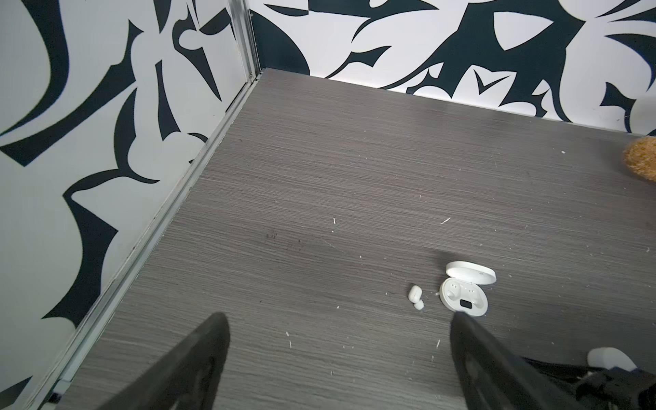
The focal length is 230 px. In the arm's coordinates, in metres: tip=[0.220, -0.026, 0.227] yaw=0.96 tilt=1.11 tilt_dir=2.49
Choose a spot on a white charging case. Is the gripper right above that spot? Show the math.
White charging case: at (463, 296)
Going straight down, the gripper lands at: (321, 360)
Error right in the image: about 0.187 m
Error up in the image: about 0.064 m
Image right, in the arm's axes = (cos(yaw), sin(yaw)) = (cos(0.96), sin(0.96)) = (0.574, 0.819)
Image up, in the arm's axes = (-sin(yaw), cos(yaw)) = (-0.819, 0.574)
Move = error right * image right + error up * image up = 0.187 * (0.574, 0.819) + 0.064 * (-0.819, 0.574) = (0.055, 0.190) m
New position = tip + move = (0.220, -0.026) + (0.055, 0.190) = (0.275, 0.164) m
Length of the move = sqrt(0.055^2 + 0.190^2) = 0.198 m
Lined up (within 0.02 m)? 0.198 >= 0.02, so no
